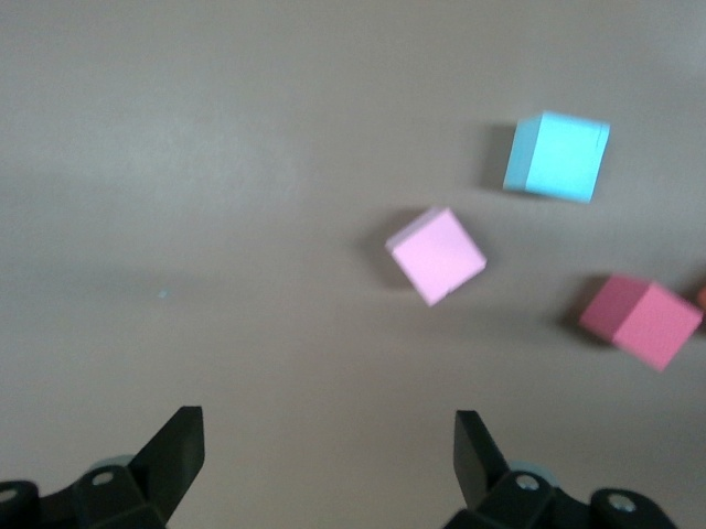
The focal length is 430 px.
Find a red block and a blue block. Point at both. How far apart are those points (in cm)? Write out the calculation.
Red block: pixel (641, 321), depth ≈ 38.5 cm
Blue block: pixel (557, 155), depth ≈ 35.9 cm
Difference across the image ≈ 16.8 cm
Depth difference = 38.5 - 35.9 = 2.6 cm
Distance = √(difference across the image² + depth difference²) = √(16.8² + 2.6²) = 17.0 cm
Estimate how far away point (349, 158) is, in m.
0.415
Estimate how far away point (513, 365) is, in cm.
45.5
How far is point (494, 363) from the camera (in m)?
0.454
